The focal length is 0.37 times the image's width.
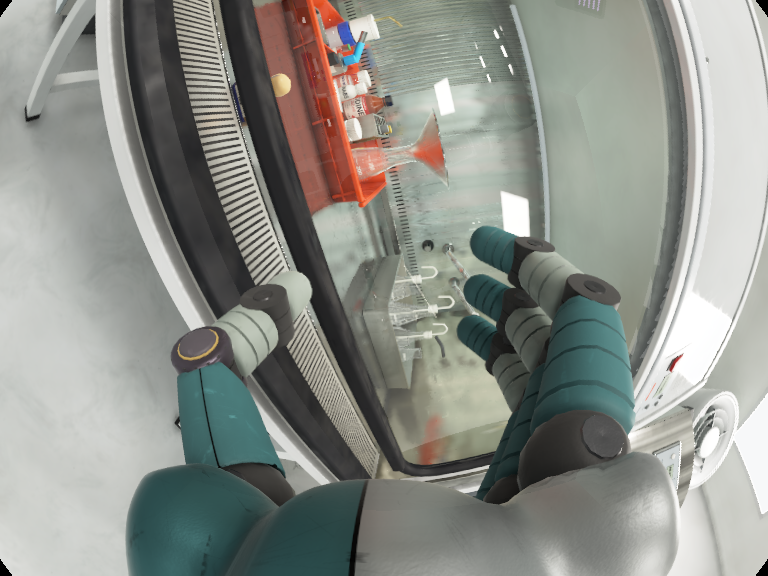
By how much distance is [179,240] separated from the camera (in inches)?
8.40

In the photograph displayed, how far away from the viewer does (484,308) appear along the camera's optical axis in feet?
0.60

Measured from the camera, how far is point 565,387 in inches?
2.43

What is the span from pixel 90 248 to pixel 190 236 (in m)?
0.81

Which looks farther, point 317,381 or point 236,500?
point 317,381

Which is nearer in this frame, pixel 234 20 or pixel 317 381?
pixel 234 20

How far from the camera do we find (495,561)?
2.3 cm

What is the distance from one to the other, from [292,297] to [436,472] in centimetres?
54.8

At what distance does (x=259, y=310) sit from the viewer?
15.1 cm

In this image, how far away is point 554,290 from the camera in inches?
4.52

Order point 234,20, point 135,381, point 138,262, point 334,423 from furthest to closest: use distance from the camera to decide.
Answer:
point 138,262, point 135,381, point 334,423, point 234,20

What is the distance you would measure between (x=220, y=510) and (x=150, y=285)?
108.7cm

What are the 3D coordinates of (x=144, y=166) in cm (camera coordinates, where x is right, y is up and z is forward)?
(-24.5, 12.4, 19.8)

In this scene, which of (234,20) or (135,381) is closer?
(234,20)

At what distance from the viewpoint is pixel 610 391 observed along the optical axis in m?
0.05

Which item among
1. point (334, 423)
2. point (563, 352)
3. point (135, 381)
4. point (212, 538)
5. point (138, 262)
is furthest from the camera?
point (138, 262)

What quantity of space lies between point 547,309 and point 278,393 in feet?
1.00

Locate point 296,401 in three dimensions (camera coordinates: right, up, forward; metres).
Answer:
(-0.113, -0.147, 0.335)

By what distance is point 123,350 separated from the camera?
0.63 m

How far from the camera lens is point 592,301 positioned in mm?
89

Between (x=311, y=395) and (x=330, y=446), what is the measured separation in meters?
0.10

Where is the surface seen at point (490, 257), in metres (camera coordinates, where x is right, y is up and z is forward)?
(0.066, 0.019, 0.167)

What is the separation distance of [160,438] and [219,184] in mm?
980
